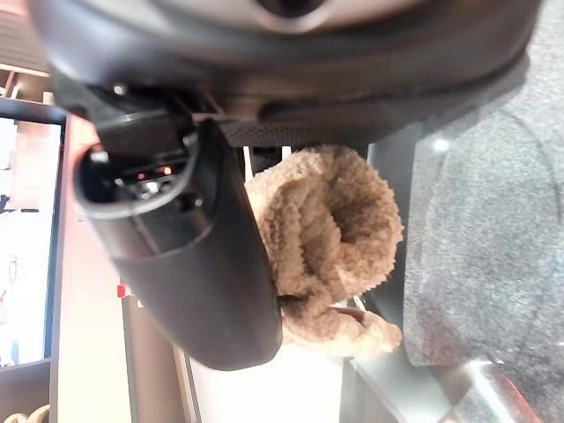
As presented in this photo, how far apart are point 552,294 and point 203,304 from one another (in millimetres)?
234

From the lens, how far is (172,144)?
60 millimetres

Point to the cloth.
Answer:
[330,229]

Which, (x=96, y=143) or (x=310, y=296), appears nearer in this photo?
(x=96, y=143)

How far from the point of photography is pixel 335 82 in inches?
2.40

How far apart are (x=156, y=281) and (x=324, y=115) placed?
6.2 cm

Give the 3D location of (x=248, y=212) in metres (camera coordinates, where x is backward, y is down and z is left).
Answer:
(-0.079, -0.002, 0.009)

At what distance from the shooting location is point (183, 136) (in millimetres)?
62

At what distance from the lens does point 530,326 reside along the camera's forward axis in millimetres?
188

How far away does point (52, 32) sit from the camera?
0.046 m

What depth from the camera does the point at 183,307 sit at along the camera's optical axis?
0.077m

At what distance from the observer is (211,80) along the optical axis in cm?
5.8

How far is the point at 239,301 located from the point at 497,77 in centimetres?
8.6

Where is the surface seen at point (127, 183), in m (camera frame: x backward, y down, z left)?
(-0.061, -0.008, 0.034)

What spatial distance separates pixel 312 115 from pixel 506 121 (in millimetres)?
213

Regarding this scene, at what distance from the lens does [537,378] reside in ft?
0.607
